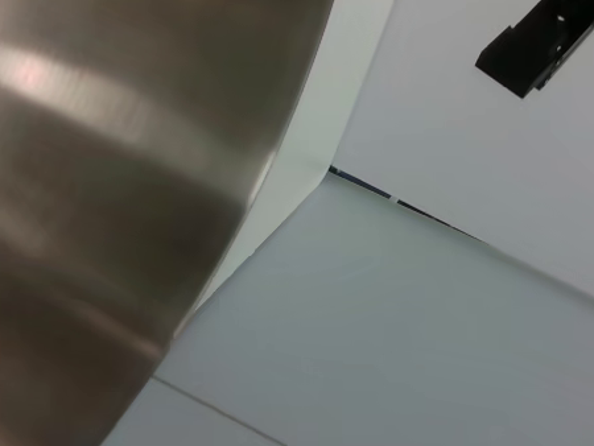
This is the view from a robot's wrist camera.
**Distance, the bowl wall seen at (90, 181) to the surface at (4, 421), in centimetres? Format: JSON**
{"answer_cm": 7.7}

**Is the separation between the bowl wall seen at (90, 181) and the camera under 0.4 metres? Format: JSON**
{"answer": true}

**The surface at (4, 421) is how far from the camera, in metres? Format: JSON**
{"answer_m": 0.208}

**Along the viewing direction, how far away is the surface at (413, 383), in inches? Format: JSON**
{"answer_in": 25.4}

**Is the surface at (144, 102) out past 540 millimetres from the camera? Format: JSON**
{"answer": false}

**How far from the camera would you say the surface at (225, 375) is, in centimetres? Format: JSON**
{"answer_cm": 59.2}

